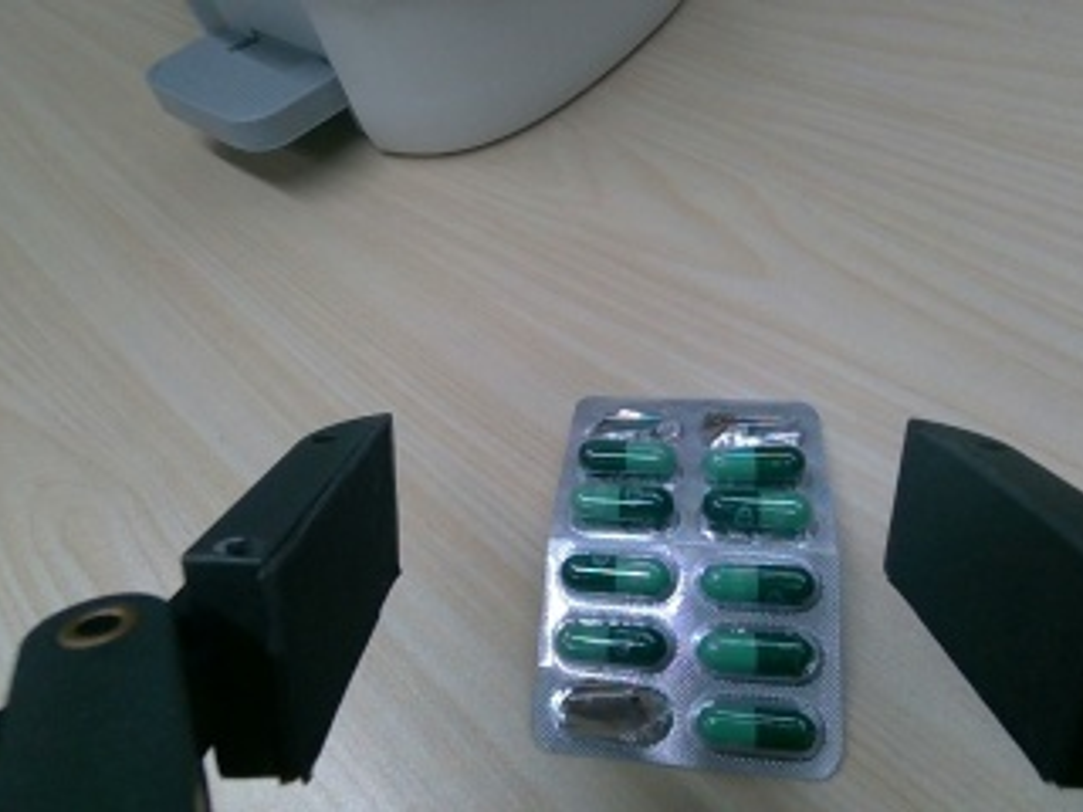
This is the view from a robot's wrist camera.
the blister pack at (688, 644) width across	5.4 cm.
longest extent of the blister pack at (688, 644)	7.7 cm.
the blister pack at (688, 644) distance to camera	13.4 cm.
